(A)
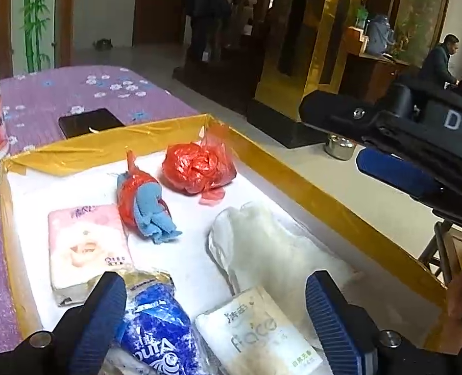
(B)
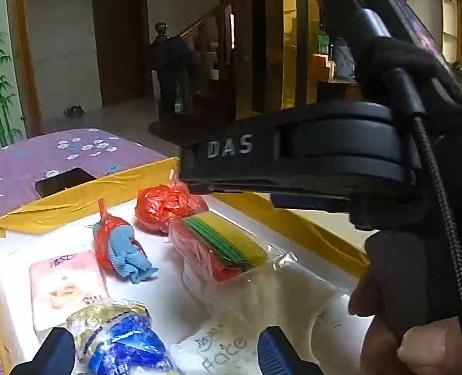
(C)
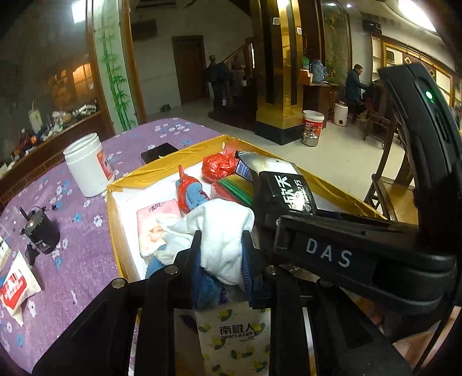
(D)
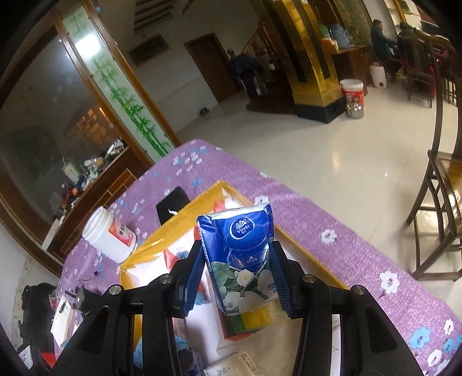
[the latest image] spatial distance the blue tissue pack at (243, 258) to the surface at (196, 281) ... 37 millimetres.
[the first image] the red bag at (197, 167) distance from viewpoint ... 273 millimetres.
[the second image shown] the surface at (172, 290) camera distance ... 225 millimetres.
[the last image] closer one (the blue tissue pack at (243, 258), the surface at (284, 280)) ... The surface at (284, 280).
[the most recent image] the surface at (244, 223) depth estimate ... 114 millimetres.
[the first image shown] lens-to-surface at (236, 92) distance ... 2479 millimetres.
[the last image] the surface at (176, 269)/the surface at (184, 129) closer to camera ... The surface at (176, 269).
